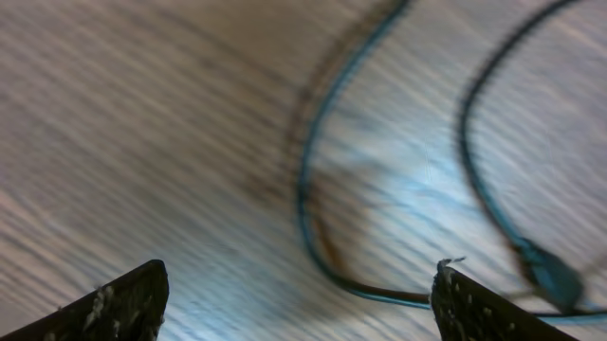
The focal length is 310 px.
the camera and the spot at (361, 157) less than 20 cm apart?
Yes

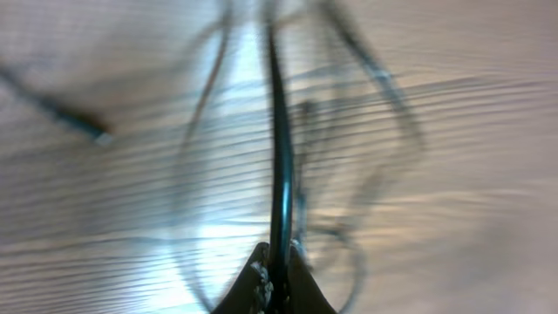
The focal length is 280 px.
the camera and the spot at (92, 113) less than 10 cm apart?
No

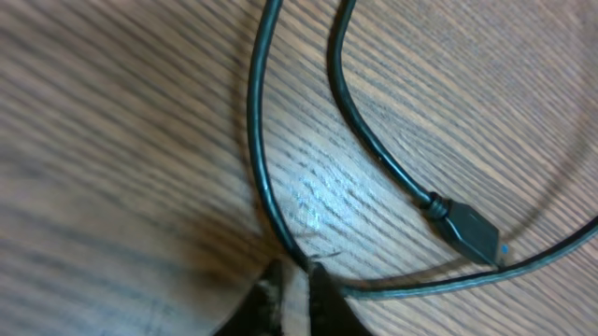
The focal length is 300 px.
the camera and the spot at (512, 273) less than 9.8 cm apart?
No

